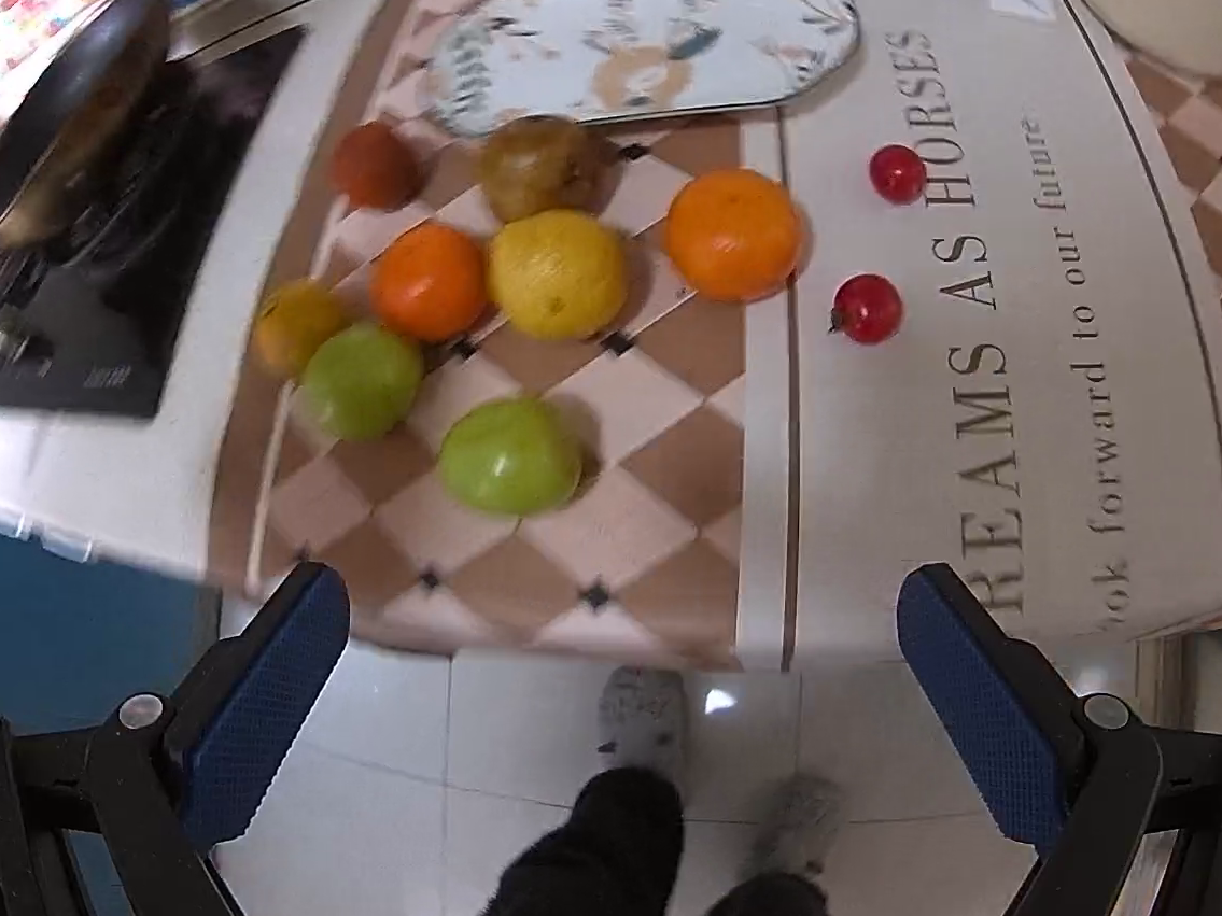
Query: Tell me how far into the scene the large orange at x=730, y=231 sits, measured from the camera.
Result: 0.286m
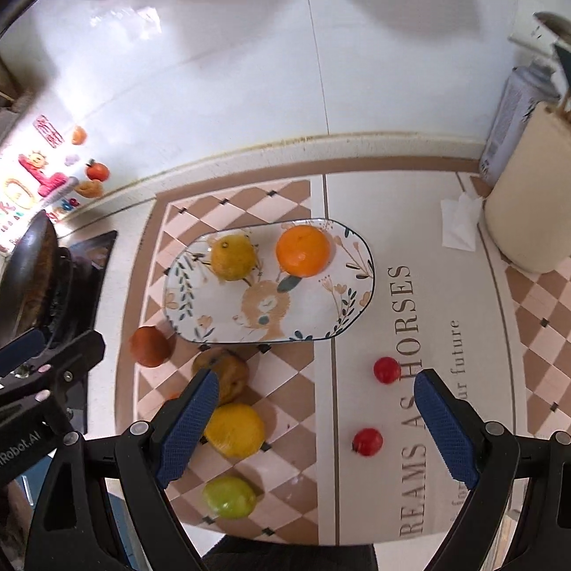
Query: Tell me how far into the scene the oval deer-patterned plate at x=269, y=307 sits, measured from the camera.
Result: 0.332m
